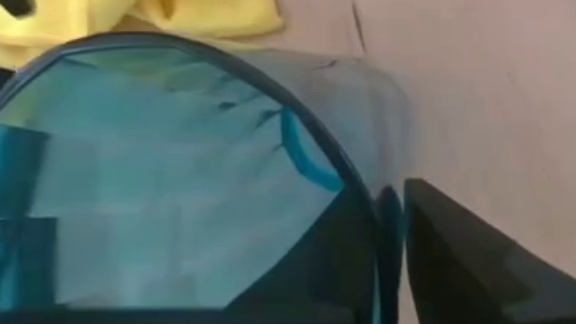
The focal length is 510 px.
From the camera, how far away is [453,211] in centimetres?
8.8

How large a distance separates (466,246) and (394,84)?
0.619 feet

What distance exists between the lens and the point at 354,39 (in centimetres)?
26.3

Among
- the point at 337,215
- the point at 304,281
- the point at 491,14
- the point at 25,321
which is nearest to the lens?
the point at 25,321

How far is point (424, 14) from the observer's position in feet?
0.818

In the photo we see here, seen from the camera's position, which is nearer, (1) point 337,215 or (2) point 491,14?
(1) point 337,215

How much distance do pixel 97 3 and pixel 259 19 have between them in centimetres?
9.5

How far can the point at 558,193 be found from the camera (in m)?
0.220

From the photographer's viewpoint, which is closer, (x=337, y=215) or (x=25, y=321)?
(x=25, y=321)

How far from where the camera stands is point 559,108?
8.75 inches

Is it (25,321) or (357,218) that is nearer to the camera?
(25,321)

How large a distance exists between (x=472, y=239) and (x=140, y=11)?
10.50 inches

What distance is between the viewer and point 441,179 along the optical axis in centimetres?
24.1

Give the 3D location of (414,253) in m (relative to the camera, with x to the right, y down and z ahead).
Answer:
(0.024, 0.017, 0.093)

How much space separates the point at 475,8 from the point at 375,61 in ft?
0.185

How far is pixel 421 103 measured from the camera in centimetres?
24.7

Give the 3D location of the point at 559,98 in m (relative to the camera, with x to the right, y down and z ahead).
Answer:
(0.126, -0.029, 0.222)

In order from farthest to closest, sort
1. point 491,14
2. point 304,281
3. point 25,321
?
point 491,14 → point 304,281 → point 25,321

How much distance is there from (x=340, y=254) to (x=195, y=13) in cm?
23.6

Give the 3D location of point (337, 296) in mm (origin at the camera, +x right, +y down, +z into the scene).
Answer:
(6, 16, 63)

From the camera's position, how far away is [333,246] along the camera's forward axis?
75mm

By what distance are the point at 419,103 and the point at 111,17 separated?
18.5 centimetres

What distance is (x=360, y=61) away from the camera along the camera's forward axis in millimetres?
261
